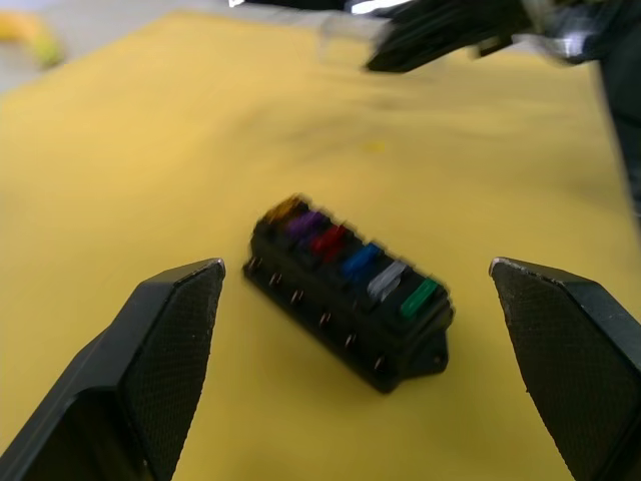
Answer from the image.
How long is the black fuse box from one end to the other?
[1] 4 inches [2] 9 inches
1

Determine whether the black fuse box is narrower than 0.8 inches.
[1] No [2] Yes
1

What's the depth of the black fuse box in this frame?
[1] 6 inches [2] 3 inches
1

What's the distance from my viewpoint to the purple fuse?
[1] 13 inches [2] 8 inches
2

